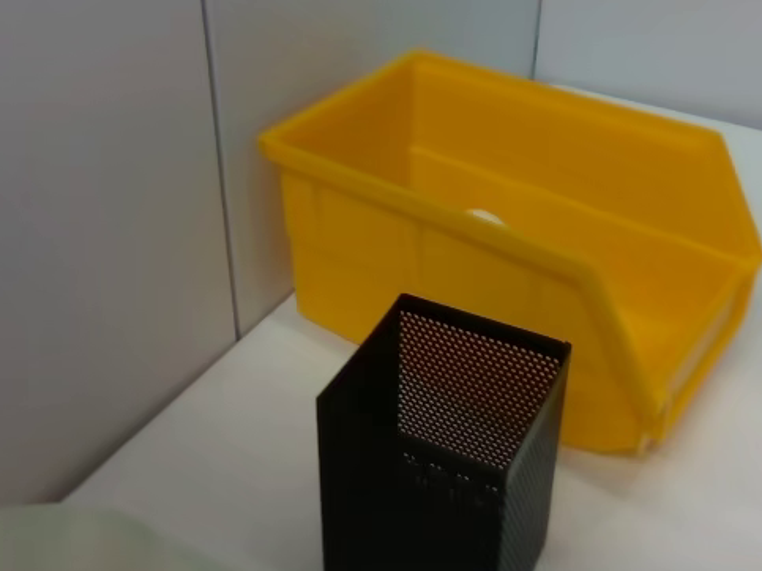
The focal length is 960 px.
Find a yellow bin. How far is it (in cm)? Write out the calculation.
Pixel: (581, 220)
Endpoints: (283, 190), (741, 314)
Size in the image = sqrt((741 - 283)^2 + (314 - 190)^2) = 474 px
Real size ≈ 24.1 cm
Distance = focal length * real size / size in the image = 960 * 24.1 / 474 = 48.8 cm
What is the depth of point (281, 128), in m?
0.485
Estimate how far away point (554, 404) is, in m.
0.350
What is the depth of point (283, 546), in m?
0.418
